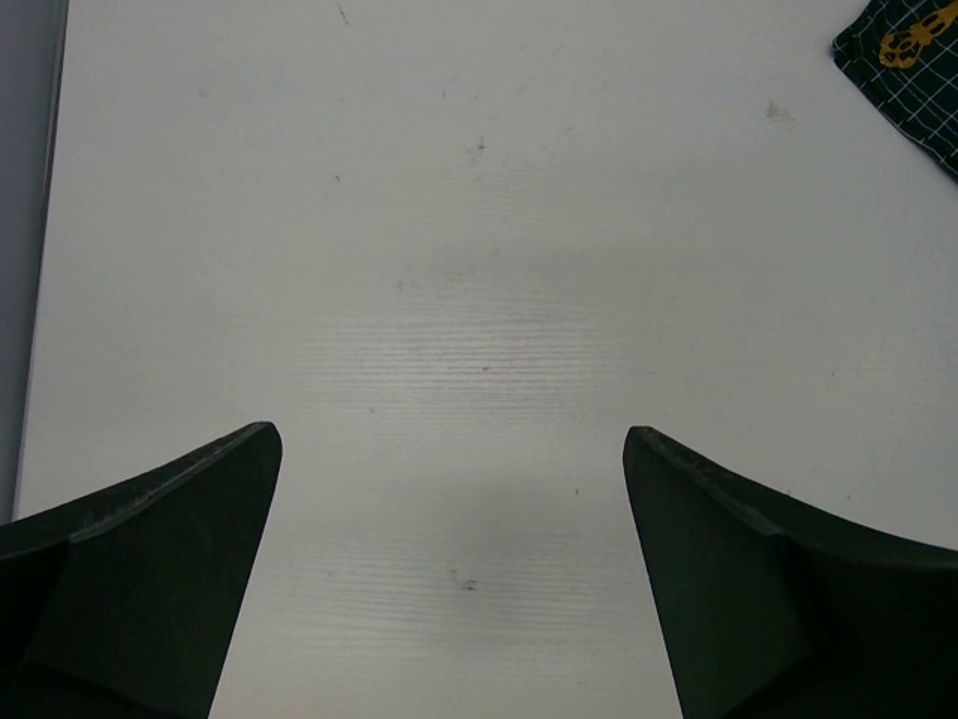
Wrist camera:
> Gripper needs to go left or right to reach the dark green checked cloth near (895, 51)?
Right
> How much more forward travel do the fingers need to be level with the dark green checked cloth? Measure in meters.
0.312 m
